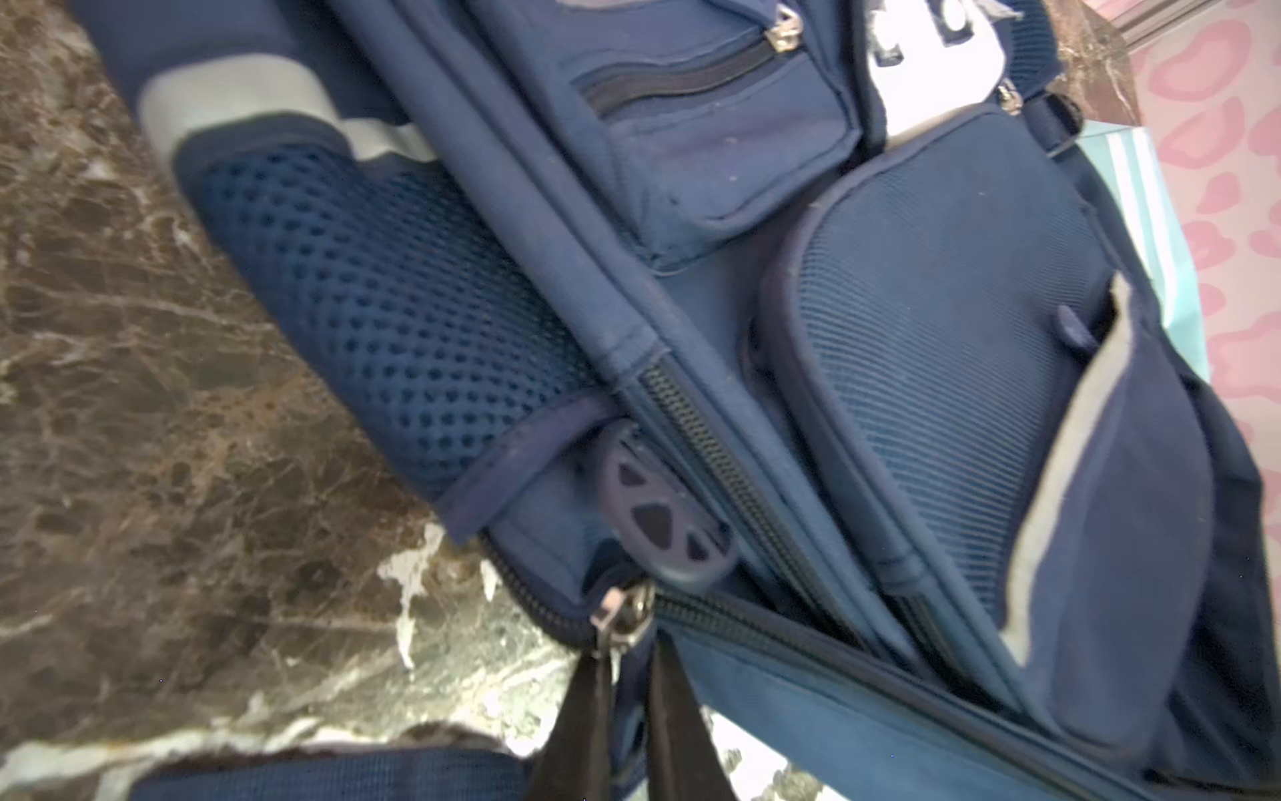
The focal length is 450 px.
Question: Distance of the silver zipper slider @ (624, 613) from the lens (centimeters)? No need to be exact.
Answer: 8

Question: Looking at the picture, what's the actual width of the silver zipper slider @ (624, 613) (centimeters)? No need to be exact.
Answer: 1

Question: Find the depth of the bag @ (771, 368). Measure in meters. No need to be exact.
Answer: 0.10

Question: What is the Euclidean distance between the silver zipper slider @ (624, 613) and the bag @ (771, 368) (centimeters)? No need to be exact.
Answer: 6

